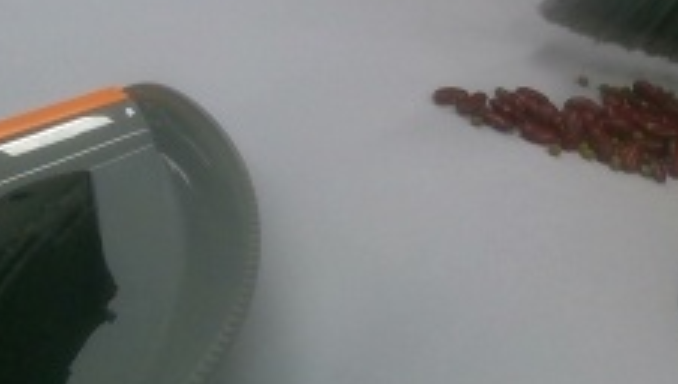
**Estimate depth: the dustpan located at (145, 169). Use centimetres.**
about 22.2 centimetres

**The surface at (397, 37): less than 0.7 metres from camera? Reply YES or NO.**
YES

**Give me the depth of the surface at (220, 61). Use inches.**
about 11.0 inches

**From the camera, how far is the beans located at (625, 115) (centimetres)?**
about 28.4 centimetres

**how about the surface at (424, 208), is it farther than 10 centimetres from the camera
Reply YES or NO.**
YES

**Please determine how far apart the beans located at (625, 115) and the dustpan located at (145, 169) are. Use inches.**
about 8.0 inches

